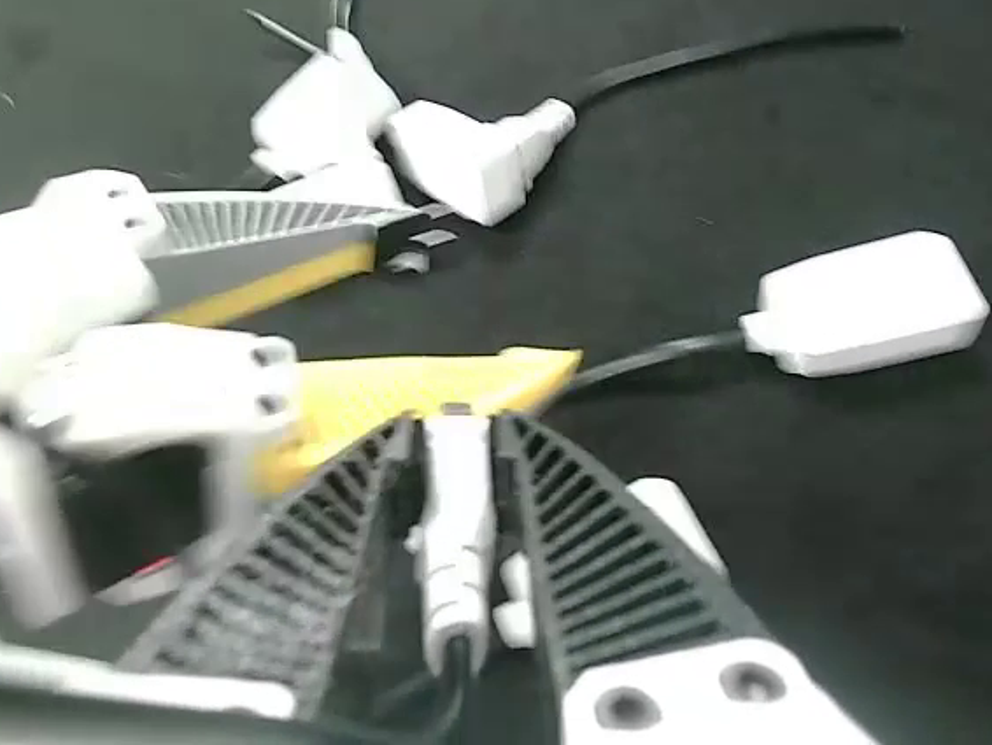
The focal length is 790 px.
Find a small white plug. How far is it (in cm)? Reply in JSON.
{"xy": [454, 546], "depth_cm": 11.3}
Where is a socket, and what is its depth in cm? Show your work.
Location: (875, 304)
Edges: (848, 248), (877, 367)
Apparent size = sqrt((877 - 848)^2 + (367 - 248)^2) = 122 px
Real size: about 3.4 cm
Distance = focal length * real size / apparent size = 790 * 3.4 / 122 = 22.0 cm
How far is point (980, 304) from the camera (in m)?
0.213
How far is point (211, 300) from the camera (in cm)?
18.6
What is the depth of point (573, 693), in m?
0.074
